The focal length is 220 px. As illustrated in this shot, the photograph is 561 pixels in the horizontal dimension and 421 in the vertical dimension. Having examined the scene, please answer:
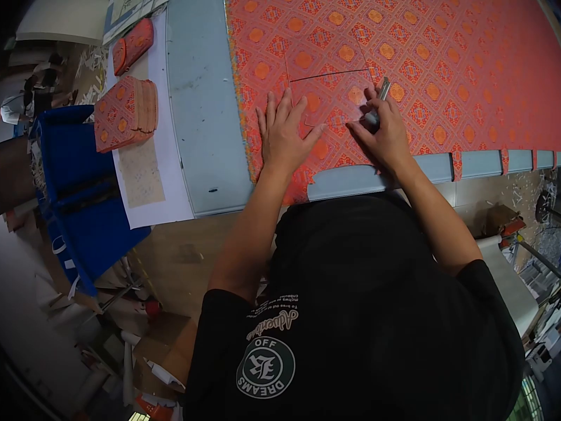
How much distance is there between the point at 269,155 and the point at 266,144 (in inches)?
1.03

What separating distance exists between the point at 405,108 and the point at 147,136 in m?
0.645

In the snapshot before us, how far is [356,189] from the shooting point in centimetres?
44.5

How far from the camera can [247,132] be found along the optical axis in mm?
444

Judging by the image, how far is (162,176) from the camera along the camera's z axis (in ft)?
1.762

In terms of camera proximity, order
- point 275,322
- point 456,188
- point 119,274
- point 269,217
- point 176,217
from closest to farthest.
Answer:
1. point 275,322
2. point 269,217
3. point 176,217
4. point 456,188
5. point 119,274

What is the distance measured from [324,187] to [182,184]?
357 millimetres

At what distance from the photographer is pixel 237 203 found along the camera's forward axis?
51.1cm

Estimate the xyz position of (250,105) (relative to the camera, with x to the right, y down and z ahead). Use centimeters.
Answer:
(-6.8, -22.5, 42.4)

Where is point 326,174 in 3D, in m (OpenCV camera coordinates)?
(0.096, -0.075, 0.443)

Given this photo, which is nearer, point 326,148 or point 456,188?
point 326,148

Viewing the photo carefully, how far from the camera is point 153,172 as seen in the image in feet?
1.780

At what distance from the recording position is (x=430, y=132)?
1.200 feet

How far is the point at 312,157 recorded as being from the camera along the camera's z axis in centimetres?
44.1

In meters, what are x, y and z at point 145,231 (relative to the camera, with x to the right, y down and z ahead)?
(-1.303, 0.200, 1.774)

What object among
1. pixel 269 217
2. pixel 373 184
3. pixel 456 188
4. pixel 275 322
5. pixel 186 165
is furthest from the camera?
pixel 456 188

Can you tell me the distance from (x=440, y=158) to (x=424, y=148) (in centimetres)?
5.0

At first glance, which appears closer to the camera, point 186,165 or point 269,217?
point 269,217

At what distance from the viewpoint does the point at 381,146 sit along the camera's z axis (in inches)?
13.92

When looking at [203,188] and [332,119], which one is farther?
[203,188]

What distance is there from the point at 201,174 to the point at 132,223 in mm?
368

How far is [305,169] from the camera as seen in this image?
0.448 metres

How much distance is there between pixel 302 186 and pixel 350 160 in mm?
116
